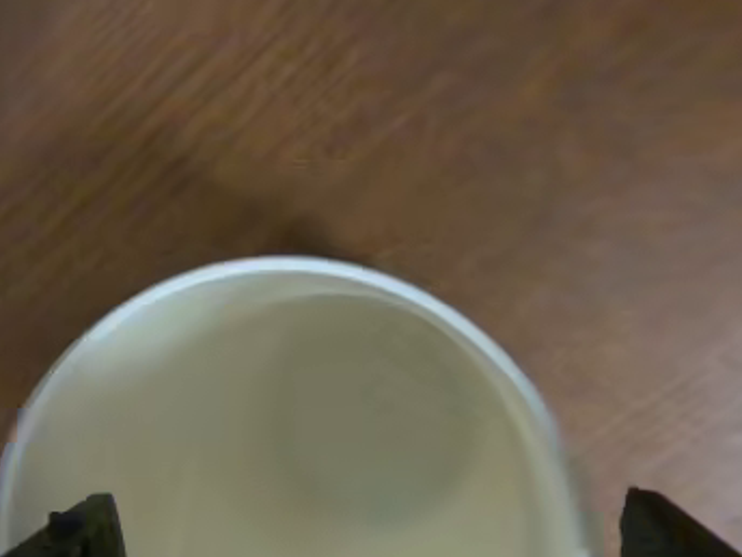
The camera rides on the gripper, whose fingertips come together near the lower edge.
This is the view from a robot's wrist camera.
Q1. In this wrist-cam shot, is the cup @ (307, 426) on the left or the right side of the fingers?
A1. Pretty sure it's left.

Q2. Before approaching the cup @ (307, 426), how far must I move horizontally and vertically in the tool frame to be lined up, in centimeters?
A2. Move the gripper 1.2 cm left and 3.3 cm down.

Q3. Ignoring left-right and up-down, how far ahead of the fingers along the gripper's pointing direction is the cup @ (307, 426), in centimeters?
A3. That'd be 6.9 cm.

